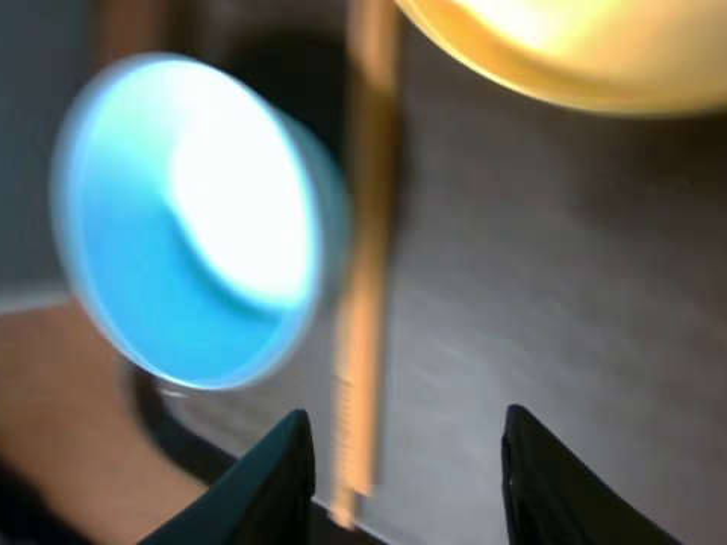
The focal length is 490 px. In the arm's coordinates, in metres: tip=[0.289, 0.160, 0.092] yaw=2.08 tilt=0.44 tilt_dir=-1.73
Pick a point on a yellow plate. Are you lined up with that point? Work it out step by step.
Yellow plate: at (600, 55)
Where the gripper would land: (492, 321)
Gap right in the picture ≈ 0.033 m
Gap up in the picture ≈ 0.092 m
Picture right, in the arm's axes = (cos(yaw), sin(yaw)) = (cos(2.08), sin(2.08)) = (-0.487, 0.873)
Picture up, in the arm's axes = (-sin(yaw), cos(yaw)) = (-0.873, -0.487)
Move = gap right × picture right + gap up × picture up = 0.033 × (-0.487, 0.873) + 0.092 × (-0.873, -0.487) = (-0.096, -0.016) m
Goal = tip + move = (0.289, 0.160) + (-0.096, -0.016) = (0.193, 0.144) m
Length of the move = √((-0.096)² + (-0.016)²) = 0.097 m
Lined up (within 0.02 m)? 0.097 ≥ 0.02, so no
